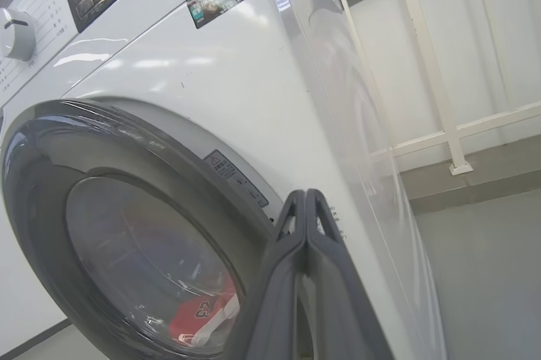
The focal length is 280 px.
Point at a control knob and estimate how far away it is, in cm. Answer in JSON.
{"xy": [13, 34], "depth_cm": 29.0}
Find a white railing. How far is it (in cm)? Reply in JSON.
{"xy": [431, 61], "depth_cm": 87.3}
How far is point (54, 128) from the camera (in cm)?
27.0
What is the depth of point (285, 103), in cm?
23.1
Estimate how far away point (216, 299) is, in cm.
44.5
